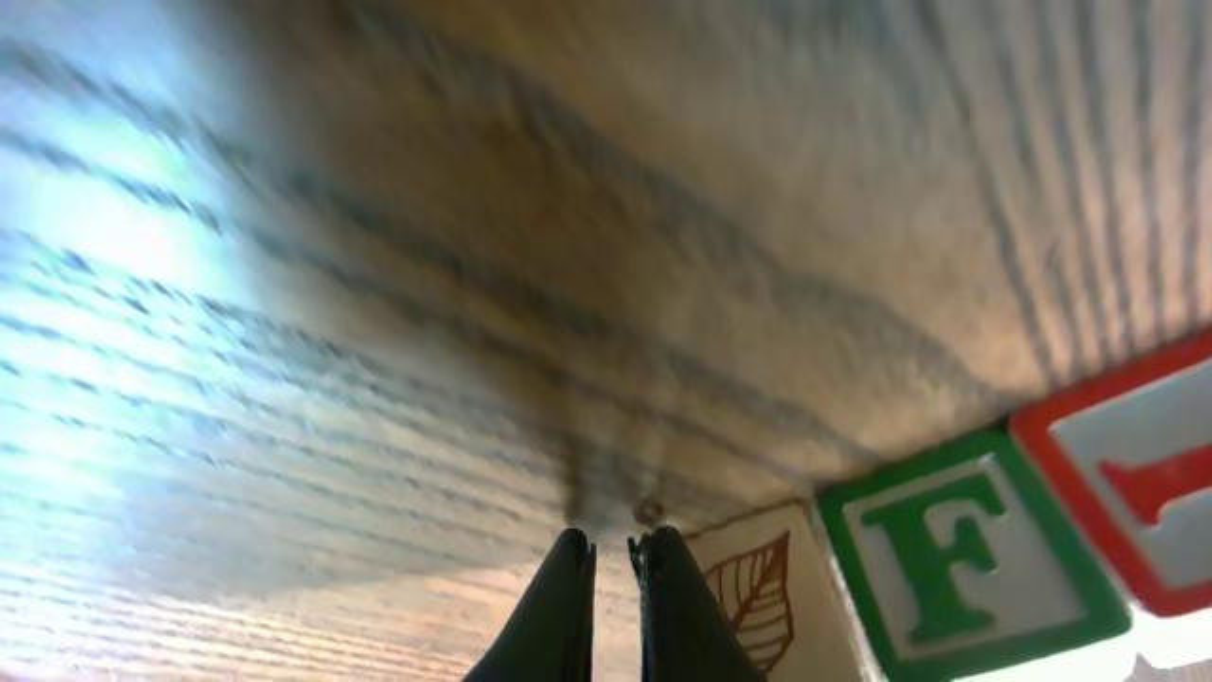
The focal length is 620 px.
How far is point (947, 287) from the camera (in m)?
0.067
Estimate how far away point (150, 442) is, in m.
0.068
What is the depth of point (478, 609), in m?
0.114
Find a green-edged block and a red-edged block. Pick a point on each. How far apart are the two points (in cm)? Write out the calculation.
Green-edged block: pixel (981, 593), depth ≈ 7.8 cm
Red-edged block: pixel (1118, 436), depth ≈ 7.9 cm
Gap in the image plane ≈ 2.7 cm
Depth gap = 7.9 − 7.8 = 0.1 cm
Total distance = √(gap in the image plane² + depth gap²) = √(2.7² + 0.1²) = 2.7 cm
